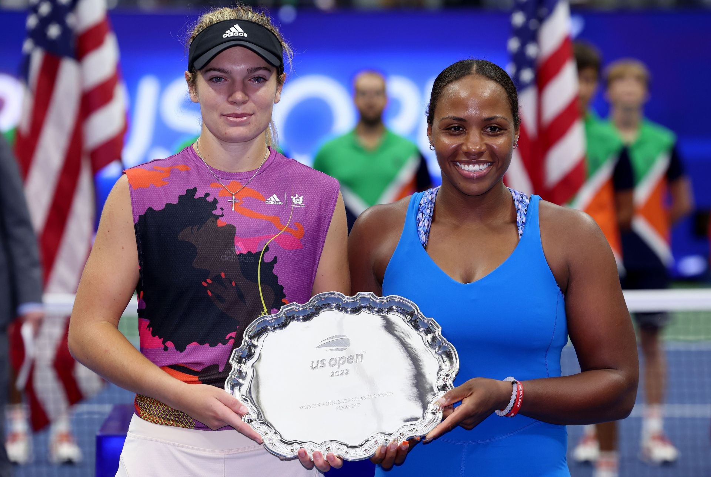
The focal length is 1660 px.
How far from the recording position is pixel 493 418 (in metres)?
4.37

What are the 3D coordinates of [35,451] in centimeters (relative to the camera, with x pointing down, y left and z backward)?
(147, 222, -1149)

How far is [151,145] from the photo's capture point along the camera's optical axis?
20.3 m

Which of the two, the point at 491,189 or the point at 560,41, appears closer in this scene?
the point at 491,189

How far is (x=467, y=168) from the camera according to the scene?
4.37 metres

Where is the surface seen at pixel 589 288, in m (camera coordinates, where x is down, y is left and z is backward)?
(0.13, -0.61, -4.31)

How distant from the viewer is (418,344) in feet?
13.8

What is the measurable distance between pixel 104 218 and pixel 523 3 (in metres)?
7.61

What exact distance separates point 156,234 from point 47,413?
6.50 metres

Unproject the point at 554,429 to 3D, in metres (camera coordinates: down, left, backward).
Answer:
(0.51, -0.54, -4.46)

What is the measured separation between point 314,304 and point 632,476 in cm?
702

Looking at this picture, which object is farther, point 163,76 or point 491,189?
point 163,76

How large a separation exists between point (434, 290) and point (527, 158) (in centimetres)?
692

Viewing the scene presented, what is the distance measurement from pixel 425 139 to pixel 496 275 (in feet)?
53.3

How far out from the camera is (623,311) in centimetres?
438

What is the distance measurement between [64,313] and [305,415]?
4.97 m

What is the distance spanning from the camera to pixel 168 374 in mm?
3965

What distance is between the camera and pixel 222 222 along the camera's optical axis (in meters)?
4.10

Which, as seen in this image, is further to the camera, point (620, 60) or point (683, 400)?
point (620, 60)

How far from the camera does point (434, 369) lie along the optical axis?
4168mm

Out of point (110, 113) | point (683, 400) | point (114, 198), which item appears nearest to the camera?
point (114, 198)

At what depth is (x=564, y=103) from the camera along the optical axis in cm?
1105

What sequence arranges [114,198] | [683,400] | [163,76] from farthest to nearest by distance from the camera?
[163,76] > [683,400] > [114,198]
